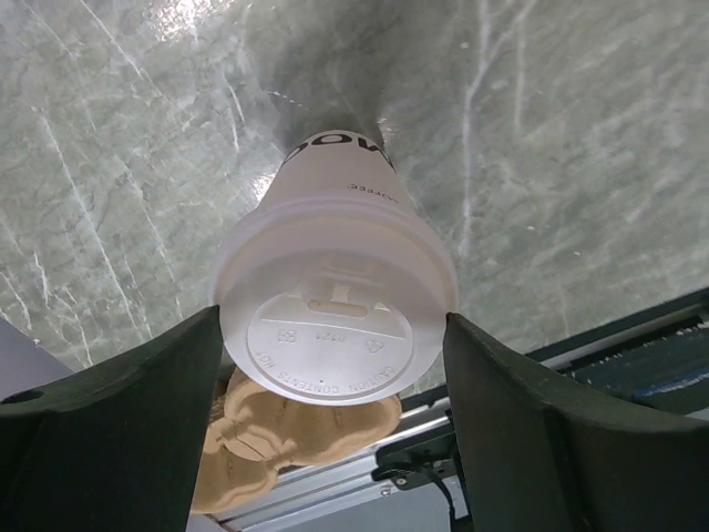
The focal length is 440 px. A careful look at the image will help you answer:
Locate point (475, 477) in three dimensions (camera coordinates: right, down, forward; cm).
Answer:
(3.1, 5.2, 10.7)

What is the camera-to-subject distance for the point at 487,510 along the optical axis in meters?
0.10

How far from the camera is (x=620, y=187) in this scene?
277 millimetres

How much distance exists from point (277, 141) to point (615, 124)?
0.649ft

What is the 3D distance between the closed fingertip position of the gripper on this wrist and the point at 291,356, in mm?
20

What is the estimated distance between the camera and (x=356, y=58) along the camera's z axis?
0.22 metres

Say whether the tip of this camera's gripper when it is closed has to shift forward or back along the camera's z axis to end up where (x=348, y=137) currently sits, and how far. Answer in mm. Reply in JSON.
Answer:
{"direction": "forward", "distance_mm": 62}

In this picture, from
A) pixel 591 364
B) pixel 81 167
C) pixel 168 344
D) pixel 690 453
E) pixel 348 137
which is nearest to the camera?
pixel 690 453

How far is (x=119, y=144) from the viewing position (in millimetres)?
241

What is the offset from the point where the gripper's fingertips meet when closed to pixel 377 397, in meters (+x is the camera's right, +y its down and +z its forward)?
(0.015, 0.031, 0.014)

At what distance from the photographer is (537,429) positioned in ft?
0.24

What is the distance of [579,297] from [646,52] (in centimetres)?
16.9

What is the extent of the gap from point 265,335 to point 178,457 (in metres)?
0.05

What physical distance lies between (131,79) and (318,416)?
0.827ft

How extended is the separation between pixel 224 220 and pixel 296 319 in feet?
0.49

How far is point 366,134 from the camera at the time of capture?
0.25m

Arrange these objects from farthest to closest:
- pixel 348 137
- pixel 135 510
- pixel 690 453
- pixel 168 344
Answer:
pixel 348 137 > pixel 168 344 > pixel 135 510 > pixel 690 453

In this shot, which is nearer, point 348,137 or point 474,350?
point 474,350

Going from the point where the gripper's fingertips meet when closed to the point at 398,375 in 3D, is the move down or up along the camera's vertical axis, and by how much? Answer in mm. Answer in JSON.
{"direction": "down", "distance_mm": 21}

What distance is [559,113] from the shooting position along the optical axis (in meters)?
0.25

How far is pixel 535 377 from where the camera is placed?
0.09 metres

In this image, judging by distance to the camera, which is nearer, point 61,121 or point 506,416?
point 506,416

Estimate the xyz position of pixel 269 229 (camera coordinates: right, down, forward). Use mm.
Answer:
(-25, -12, 133)

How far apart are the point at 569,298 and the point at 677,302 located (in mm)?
92

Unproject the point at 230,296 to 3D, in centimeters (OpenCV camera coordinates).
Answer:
(-3.9, 0.9, 13.8)

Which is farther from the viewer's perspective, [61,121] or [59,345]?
[59,345]

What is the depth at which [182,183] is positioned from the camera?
0.840 ft
